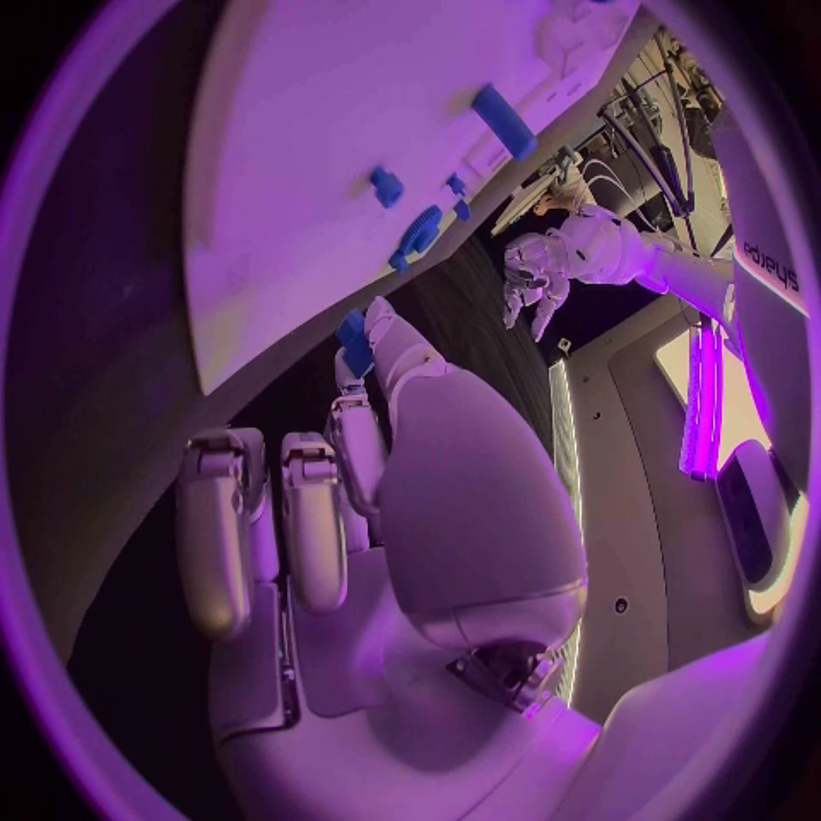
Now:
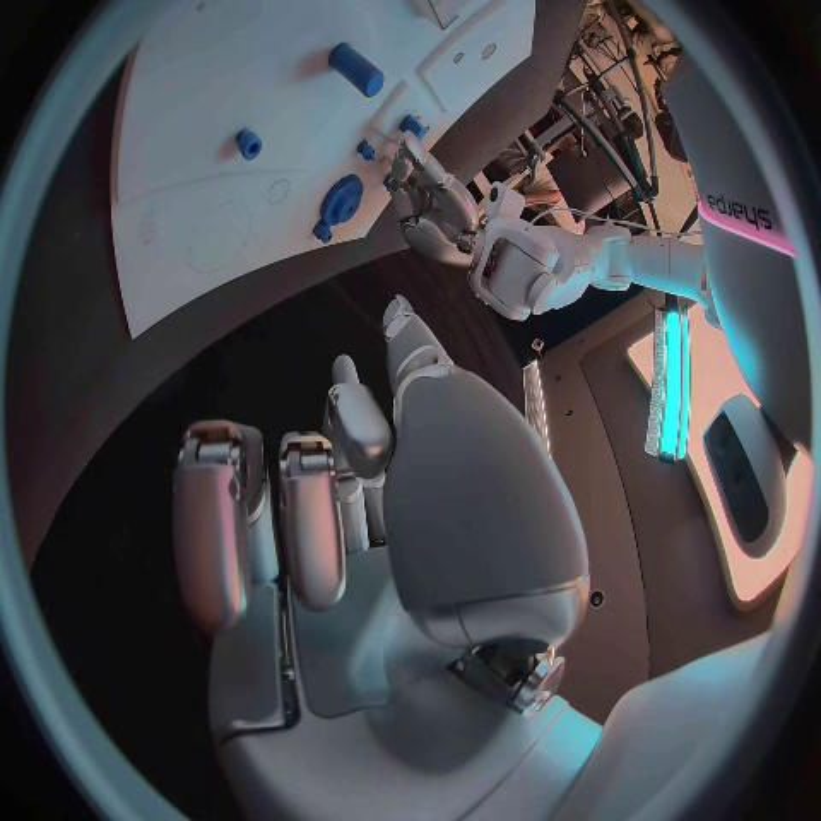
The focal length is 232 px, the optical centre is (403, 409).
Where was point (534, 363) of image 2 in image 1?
[560, 363]
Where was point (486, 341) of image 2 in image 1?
[515, 342]
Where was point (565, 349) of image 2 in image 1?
[592, 350]
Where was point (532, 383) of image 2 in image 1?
[560, 386]
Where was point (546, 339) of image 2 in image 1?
[573, 339]
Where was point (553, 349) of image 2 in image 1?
[580, 349]
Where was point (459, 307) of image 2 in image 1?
[489, 308]
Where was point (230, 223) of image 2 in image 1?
[323, 265]
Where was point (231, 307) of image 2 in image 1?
[299, 340]
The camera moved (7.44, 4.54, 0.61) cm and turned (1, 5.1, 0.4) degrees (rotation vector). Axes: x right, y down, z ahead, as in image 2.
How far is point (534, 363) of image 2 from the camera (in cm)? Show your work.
Match in image 1: (560, 363)
Lens distortion: too large to triangulate
Depth ≈ 253.8 cm
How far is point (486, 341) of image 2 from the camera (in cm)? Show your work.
Match in image 1: (515, 342)
Lens distortion: too large to triangulate
Depth ≈ 202.0 cm
